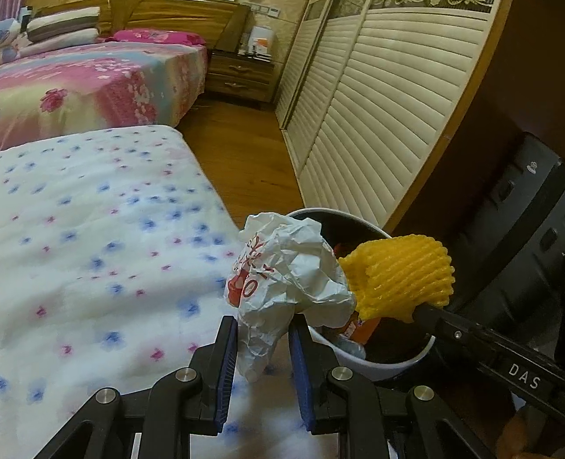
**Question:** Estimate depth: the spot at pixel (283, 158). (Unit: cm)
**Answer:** 155

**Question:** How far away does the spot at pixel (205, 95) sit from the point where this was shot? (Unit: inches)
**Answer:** 79

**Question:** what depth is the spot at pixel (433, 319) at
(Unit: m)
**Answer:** 0.15

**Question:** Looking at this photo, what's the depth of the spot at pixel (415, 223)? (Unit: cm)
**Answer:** 55

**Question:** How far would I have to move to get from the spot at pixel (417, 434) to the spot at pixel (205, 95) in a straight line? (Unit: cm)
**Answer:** 238

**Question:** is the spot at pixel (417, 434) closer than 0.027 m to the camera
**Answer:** no

